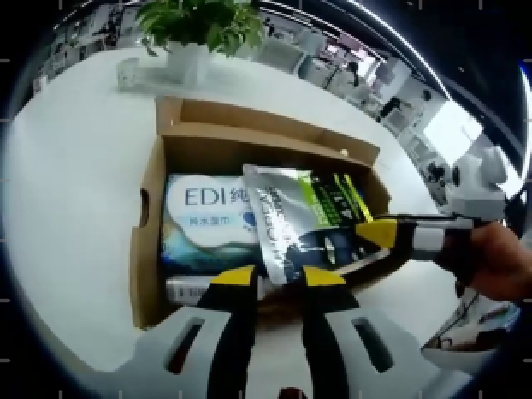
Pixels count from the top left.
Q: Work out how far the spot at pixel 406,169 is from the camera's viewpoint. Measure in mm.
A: 647 mm
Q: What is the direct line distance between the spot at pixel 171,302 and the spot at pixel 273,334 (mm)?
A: 110 mm
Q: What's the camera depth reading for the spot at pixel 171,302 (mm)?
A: 111 mm
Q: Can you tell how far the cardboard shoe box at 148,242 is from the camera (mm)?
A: 95 mm
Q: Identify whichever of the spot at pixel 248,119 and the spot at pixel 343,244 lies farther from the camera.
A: the spot at pixel 248,119
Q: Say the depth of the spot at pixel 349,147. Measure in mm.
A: 303 mm
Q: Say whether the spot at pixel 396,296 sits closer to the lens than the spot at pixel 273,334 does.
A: no
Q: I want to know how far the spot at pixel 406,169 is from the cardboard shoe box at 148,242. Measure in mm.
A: 909 mm
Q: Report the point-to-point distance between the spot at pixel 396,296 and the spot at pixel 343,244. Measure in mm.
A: 217 mm
